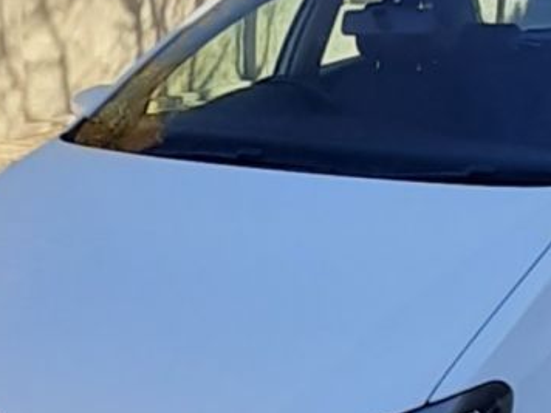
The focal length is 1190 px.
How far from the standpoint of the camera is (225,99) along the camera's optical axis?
339 centimetres

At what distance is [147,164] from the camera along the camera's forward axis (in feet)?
10.0

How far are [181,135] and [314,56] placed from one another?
0.61 metres

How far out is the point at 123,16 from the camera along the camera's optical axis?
10893mm

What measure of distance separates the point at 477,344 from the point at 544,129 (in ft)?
3.23

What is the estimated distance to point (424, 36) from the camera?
3351 mm

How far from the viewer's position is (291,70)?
3.56m

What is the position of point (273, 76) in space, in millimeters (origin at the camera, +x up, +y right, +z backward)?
(383, -7, -3539)

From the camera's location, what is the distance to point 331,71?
3.41 metres

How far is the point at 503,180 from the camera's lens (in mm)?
2768

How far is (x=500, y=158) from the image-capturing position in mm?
2873

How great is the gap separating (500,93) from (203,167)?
79 cm

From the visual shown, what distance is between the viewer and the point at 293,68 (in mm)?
3568

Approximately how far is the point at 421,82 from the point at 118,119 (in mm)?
877

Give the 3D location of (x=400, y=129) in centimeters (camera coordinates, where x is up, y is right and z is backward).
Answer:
(20, 32, -306)

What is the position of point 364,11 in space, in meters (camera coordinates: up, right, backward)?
(0.57, 0.26, -3.54)
